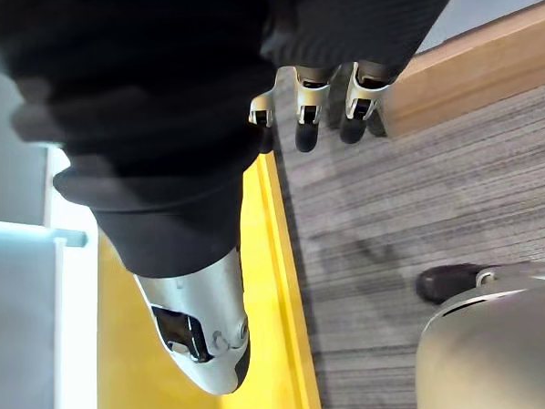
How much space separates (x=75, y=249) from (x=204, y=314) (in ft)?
3.35

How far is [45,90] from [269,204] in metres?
0.46

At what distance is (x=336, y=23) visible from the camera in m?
0.06

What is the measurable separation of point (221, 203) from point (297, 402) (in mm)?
449

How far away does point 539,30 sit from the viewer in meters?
0.40

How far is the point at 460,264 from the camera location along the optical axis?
0.53 meters

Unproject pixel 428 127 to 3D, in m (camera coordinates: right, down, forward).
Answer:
(0.334, -0.166, 0.604)

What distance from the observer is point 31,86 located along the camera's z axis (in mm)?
44

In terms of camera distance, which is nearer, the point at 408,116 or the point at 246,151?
the point at 246,151

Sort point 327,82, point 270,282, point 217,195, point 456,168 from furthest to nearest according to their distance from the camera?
point 456,168 > point 270,282 > point 327,82 > point 217,195

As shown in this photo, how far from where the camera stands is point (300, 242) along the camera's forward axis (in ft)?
2.18

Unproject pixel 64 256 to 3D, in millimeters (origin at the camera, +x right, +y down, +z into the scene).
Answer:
(-650, 162, 839)

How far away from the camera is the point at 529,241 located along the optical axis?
1.629ft

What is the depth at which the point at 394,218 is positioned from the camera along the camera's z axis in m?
0.59

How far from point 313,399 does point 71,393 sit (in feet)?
2.38

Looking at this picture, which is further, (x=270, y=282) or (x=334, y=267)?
(x=334, y=267)

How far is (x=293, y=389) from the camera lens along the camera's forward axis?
407 millimetres

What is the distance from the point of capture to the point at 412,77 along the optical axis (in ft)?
1.49

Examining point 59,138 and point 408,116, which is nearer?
point 59,138

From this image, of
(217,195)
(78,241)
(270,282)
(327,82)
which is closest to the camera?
(217,195)

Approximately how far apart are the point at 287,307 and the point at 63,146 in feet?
1.43

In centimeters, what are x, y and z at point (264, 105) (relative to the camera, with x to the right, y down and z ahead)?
(-0.4, -4.8, 13.4)

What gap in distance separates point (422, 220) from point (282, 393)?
41.6cm
